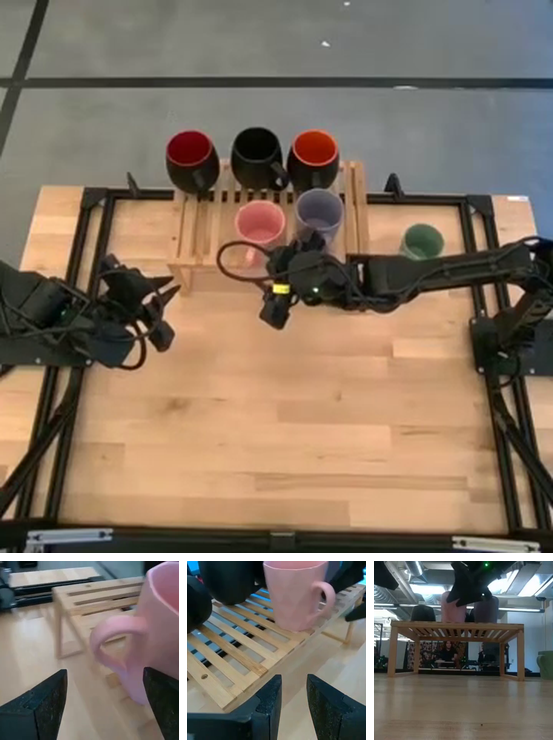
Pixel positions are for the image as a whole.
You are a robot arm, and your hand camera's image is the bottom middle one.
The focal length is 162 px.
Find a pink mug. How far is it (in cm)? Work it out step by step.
Pixel: (295, 593)
Opposite edges: (270, 598), (332, 586)
Size in the image = √((332 - 270)² + (598 - 586)²) = 63 px
Real size ≈ 8.6 cm
Depth = focal length · real size / size in the image = 162 · 8.6 / 63 = 22.1 cm
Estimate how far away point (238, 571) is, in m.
0.281
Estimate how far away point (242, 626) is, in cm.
28.1
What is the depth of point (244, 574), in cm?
29.0
